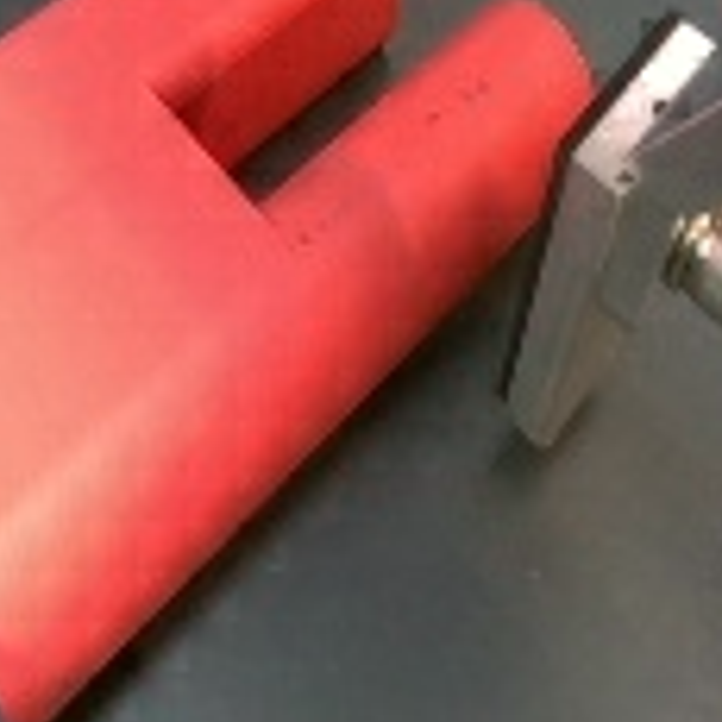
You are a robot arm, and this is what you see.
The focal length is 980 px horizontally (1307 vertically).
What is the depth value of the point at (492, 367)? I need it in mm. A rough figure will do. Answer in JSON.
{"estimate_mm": 143}

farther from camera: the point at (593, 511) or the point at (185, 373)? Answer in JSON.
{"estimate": "point at (593, 511)"}

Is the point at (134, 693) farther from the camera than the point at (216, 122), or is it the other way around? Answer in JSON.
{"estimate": "point at (216, 122)"}

